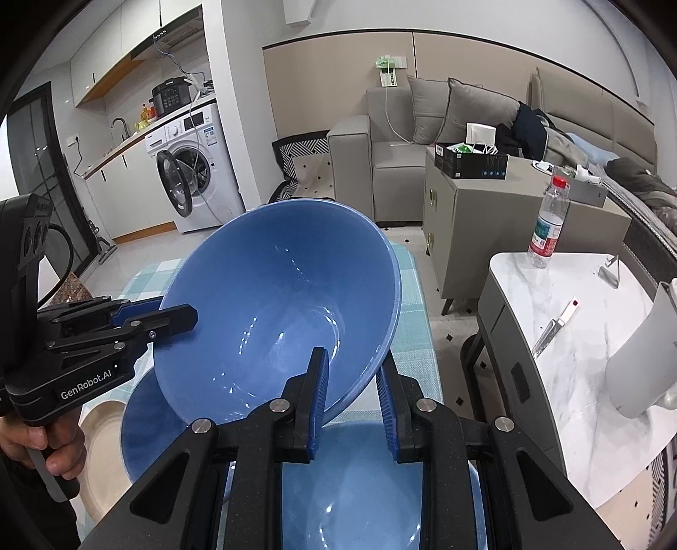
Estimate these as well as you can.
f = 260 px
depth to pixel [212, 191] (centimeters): 140.6
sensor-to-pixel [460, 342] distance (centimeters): 80.9
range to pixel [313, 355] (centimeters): 11.2
